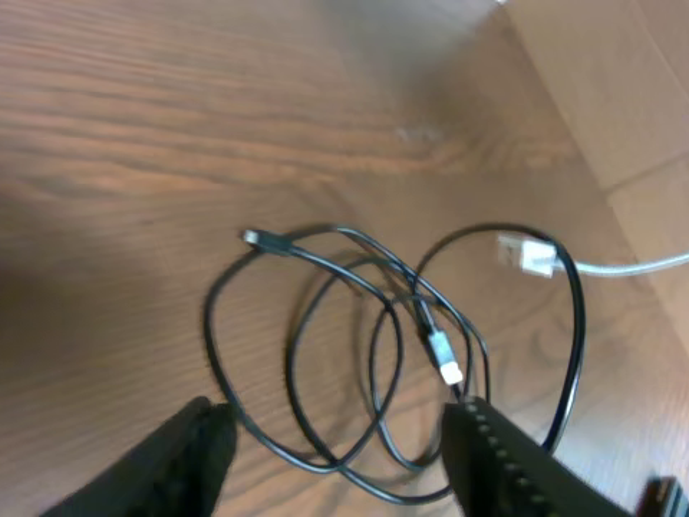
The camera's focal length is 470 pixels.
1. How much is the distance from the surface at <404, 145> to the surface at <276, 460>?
30.5 centimetres
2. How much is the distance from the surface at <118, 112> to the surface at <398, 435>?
25.5 centimetres
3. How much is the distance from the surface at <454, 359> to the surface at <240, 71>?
26.3 centimetres
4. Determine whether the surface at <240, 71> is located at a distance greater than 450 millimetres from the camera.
no
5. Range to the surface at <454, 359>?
34.9 centimetres
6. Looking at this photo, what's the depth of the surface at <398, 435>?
29.8 centimetres
